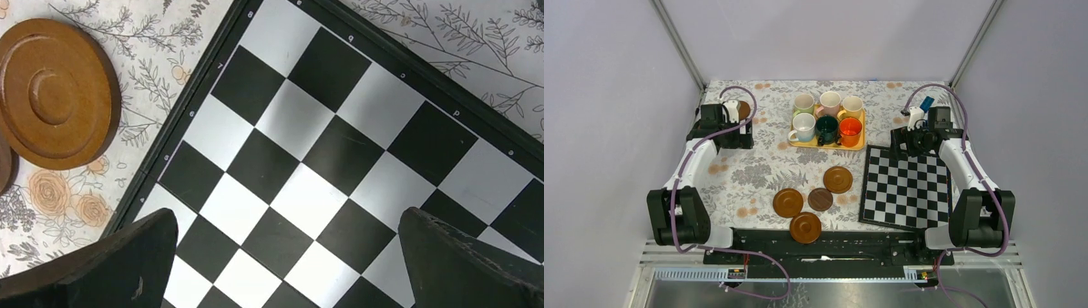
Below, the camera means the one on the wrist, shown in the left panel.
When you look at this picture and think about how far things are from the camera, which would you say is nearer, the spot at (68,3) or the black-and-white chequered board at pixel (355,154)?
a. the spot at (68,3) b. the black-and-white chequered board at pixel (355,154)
b. the black-and-white chequered board at pixel (355,154)
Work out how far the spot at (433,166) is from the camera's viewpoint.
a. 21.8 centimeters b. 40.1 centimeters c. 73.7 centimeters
a. 21.8 centimeters
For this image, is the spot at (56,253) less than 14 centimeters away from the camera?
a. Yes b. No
b. No
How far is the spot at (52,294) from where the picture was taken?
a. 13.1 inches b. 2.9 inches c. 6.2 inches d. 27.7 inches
b. 2.9 inches
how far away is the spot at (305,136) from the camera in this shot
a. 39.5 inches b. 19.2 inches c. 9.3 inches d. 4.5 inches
c. 9.3 inches
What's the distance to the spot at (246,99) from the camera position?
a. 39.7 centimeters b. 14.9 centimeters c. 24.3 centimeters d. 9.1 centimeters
c. 24.3 centimeters
